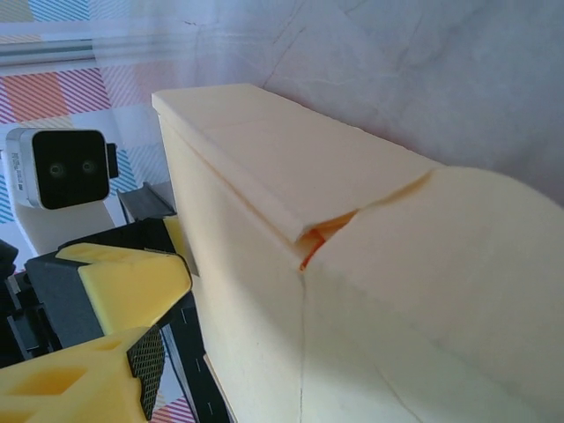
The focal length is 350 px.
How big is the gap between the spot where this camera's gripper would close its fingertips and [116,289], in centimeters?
7.5

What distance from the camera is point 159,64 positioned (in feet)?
0.891

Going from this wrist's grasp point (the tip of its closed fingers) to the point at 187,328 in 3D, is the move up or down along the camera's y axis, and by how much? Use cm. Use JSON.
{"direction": "down", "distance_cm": 11.0}

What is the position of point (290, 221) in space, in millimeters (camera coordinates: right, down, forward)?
(2, 2, 67)

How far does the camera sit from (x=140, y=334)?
0.083 meters

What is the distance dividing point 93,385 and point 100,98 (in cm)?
76.3

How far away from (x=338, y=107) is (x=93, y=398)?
0.310 feet

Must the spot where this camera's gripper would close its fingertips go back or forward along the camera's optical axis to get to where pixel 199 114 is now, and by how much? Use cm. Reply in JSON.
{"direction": "forward", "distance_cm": 2.0}

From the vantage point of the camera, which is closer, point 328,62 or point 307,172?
point 307,172

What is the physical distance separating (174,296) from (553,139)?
13.1 centimetres

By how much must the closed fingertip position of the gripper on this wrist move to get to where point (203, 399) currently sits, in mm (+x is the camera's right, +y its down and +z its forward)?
(-104, 220, 377)

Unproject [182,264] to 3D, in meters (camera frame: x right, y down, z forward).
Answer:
(-0.039, 0.022, 0.144)

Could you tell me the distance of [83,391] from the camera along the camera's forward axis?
60 mm

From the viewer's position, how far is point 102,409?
0.211 ft

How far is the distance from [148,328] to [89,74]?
0.766 metres

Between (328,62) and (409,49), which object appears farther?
(328,62)

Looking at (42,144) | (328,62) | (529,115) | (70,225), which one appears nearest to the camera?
(529,115)

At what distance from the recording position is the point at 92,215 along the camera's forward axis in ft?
0.679

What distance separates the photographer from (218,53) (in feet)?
0.554

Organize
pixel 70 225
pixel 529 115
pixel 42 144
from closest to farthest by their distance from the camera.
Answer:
1. pixel 529 115
2. pixel 42 144
3. pixel 70 225

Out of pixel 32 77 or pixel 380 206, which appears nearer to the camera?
pixel 380 206

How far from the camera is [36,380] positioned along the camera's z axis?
67 mm

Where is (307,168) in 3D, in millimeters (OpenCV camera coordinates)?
(7, -10, 81)

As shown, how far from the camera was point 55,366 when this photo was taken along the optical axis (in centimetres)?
7.0

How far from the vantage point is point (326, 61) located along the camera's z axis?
0.104 metres

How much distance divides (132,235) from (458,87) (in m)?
0.195
